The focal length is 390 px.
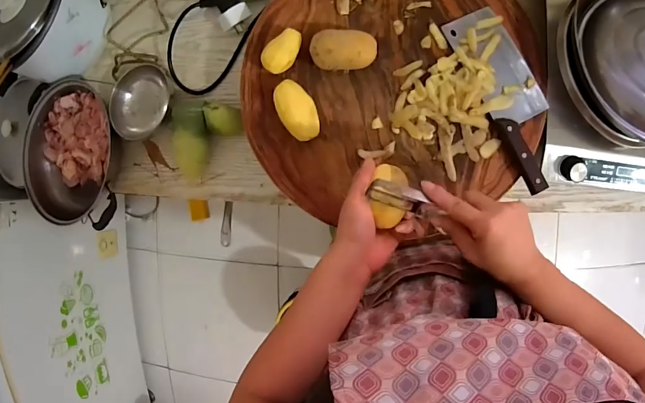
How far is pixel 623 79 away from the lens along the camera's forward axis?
0.443 metres

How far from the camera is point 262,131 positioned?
57.6cm

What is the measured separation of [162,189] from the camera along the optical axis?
67.6 centimetres

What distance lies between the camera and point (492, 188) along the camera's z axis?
20.71 inches

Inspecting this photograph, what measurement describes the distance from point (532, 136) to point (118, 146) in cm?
72.8

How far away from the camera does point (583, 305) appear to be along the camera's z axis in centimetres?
34.1

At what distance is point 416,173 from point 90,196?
0.601 metres

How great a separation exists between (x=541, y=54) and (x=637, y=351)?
45.7 cm

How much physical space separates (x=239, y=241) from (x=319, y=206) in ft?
2.725

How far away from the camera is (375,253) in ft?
1.383

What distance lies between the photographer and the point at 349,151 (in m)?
0.556

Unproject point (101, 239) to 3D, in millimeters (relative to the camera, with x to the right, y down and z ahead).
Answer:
(-784, 143, 1220)

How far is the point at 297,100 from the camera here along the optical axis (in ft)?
1.733

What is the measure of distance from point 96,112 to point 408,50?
575mm

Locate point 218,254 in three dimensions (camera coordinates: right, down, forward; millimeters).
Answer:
(-381, 194, 1392)

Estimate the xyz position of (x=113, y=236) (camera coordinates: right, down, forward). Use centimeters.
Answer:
(-76.1, 13.5, 127.6)

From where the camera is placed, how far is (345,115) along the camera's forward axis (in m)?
0.554

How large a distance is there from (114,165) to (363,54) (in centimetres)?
50.3
